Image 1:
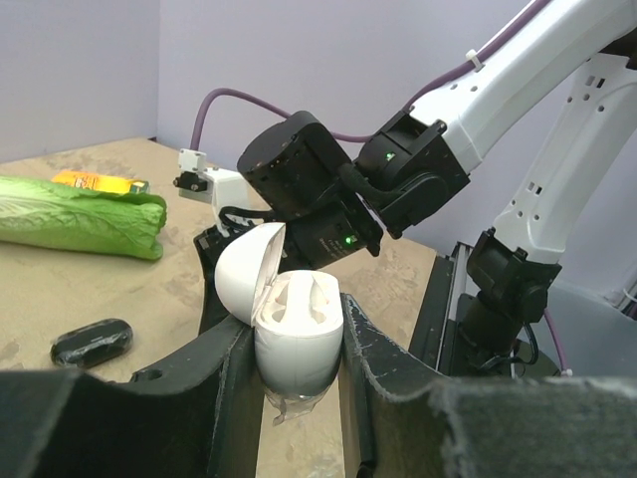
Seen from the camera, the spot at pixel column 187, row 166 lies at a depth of 33.5 cm.
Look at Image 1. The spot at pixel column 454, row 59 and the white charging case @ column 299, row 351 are 67.2 cm apart.
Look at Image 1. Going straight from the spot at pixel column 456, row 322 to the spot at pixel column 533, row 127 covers 35.8 cm.
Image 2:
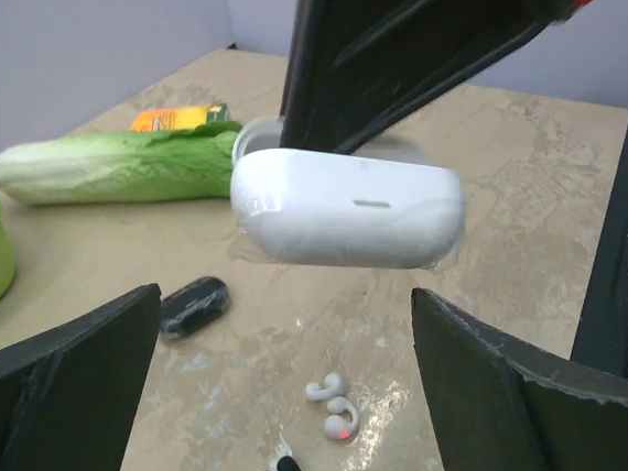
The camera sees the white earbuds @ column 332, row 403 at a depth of 29.1 cm.
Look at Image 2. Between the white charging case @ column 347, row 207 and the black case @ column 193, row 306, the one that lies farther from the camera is the black case.
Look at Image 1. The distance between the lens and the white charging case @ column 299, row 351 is 9.5 cm.
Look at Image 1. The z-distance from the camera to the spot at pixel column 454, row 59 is 63.8 cm.
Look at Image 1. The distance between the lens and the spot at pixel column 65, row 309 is 39.7 cm.
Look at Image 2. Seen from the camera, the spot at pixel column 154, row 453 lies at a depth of 28.9 cm.
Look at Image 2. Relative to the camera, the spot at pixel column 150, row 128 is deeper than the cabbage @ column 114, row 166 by 7.6 cm.
